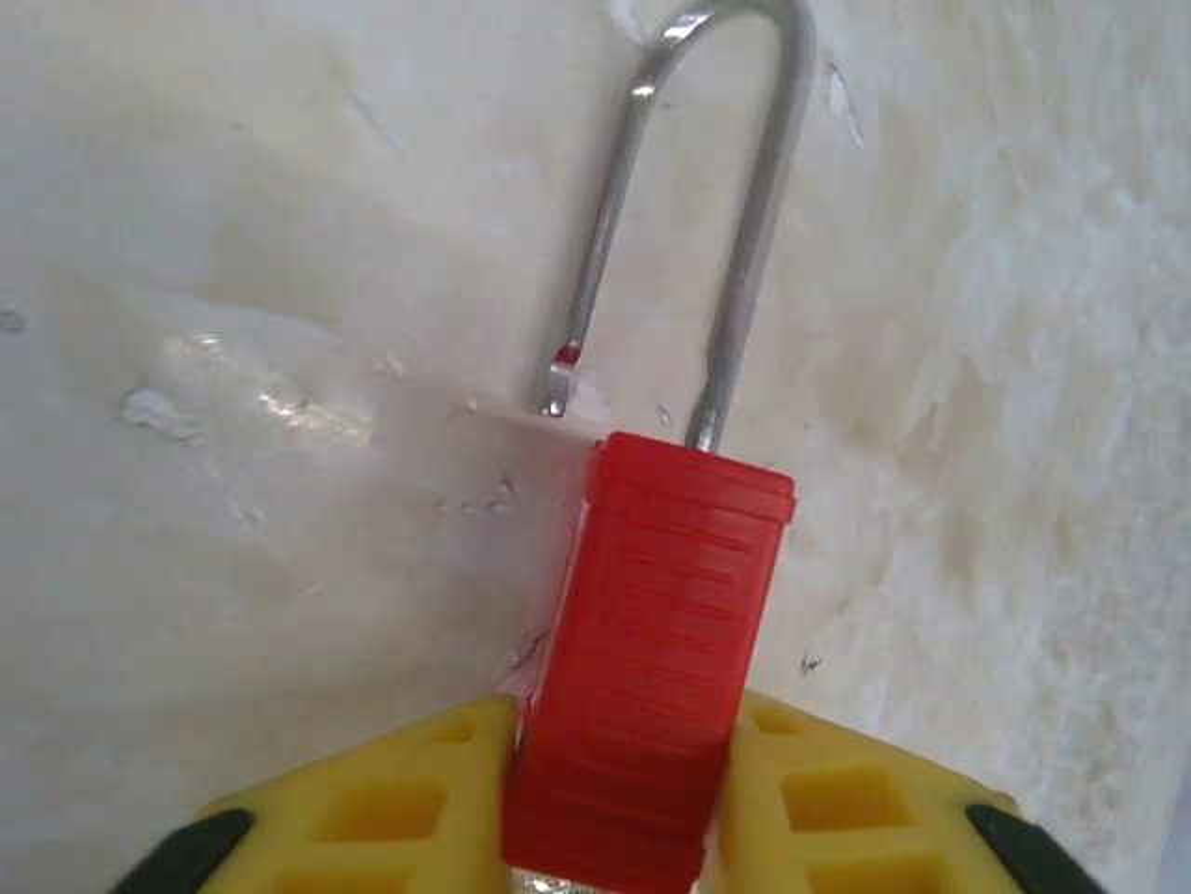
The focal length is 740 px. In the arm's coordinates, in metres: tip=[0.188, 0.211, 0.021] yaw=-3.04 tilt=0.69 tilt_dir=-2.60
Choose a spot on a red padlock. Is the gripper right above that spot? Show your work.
Red padlock: at (629, 716)
Spot straight below the gripper: (600, 731)
Error right in the picture ≈ -0.005 m (measured parallel to the ground, though from here the point appears right of the landing spot)
Error up in the picture ≈ 0.010 m
Picture right, in the arm's axes = (cos(yaw), sin(yaw)) = (cos(-3.04), sin(-3.04)) = (-0.995, -0.101)
Picture up, in the arm's axes = (-sin(yaw), cos(yaw)) = (0.101, -0.995)
Move = error right × picture right + error up × picture up = -0.005 × (-0.995, -0.101) + 0.010 × (0.101, -0.995) = (0.006, -0.009) m
Goal = tip + move = (0.188, 0.211) + (0.006, -0.009) = (0.194, 0.202) m
Distance to move = √(0.006² + (-0.009)²) = 0.011 m
Lined up (within 0.02 m)? 0.011 < 0.02, so yes
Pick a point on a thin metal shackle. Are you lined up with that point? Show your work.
Thin metal shackle: at (676, 38)
Spot straight below the gripper: (600, 731)
Error right in the picture ≈ 0.029 m
Error up in the picture ≈ 0.094 m
Picture right, in the arm's axes = (cos(yaw), sin(yaw)) = (cos(-3.04), sin(-3.04)) = (-0.995, -0.101)
Picture up, in the arm's axes = (-sin(yaw), cos(yaw)) = (0.101, -0.995)
Move = error right × picture right + error up × picture up = 0.029 × (-0.995, -0.101) + 0.094 × (0.101, -0.995) = (-0.019, -0.096) m
Goal = tip + move = (0.188, 0.211) + (-0.019, -0.096) = (0.169, 0.115) m
Distance to move = √((-0.019)² + (-0.096)²) = 0.098 m
Lined up (within 0.02 m)? 0.098 ≥ 0.02, so no
